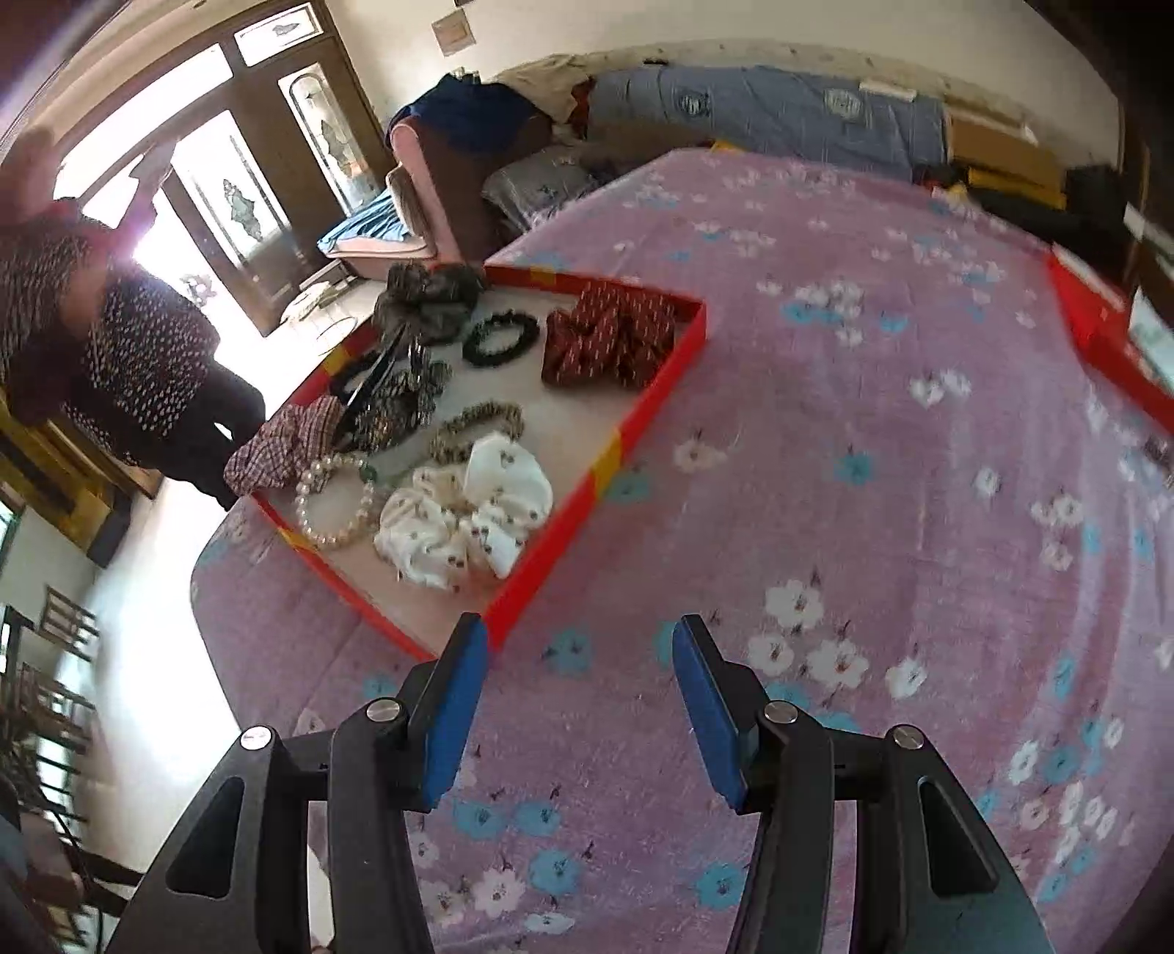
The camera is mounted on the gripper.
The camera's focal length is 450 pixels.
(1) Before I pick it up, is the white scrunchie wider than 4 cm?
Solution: yes
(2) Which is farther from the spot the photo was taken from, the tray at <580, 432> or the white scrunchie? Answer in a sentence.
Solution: The tray is farther.
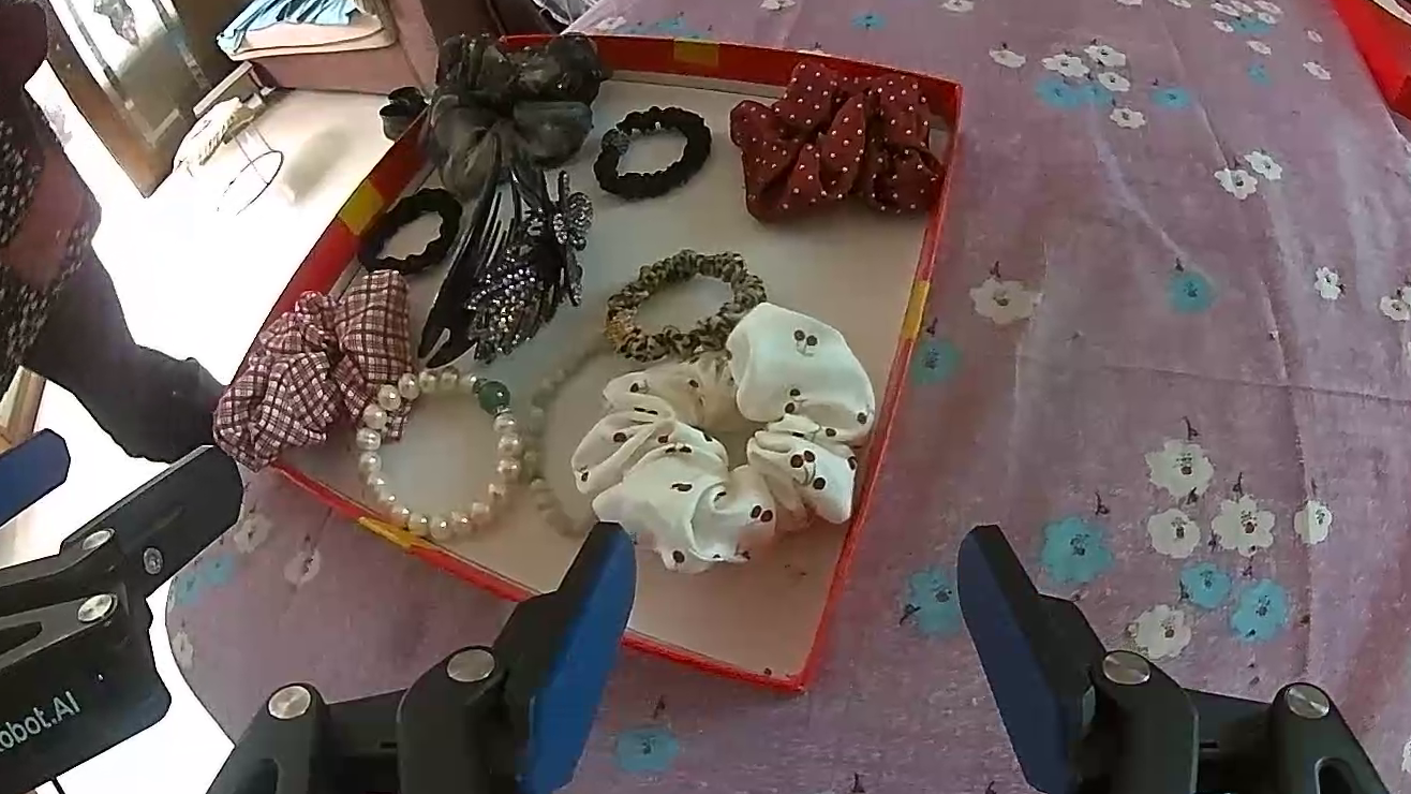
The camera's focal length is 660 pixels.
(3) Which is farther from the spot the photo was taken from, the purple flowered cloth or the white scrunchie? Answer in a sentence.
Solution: The purple flowered cloth is farther.
